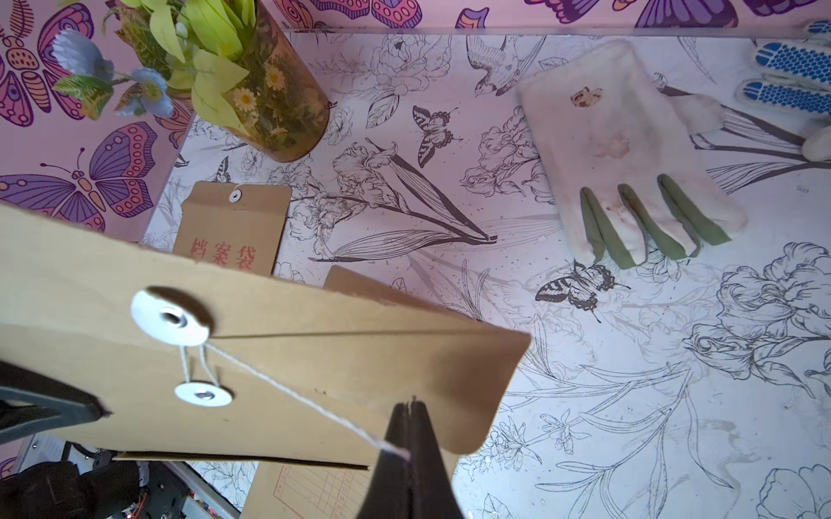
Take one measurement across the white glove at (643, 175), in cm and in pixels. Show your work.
Physical size ≈ 25.6 cm
Endpoints: (600, 45), (672, 259)
Apparent size = √((672 − 600)² + (259 − 45)²) = 226 px
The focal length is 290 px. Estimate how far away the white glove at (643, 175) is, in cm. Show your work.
Distance = focal length × physical size ÷ apparent size = 290 × 25.6 ÷ 226 = 32.8 cm
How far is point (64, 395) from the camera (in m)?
0.14
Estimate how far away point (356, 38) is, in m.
0.50
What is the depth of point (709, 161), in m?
0.31
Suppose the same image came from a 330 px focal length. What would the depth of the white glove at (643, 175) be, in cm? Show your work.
Distance = focal length × physical size ÷ apparent size = 330 × 25.6 ÷ 226 = 37.4 cm
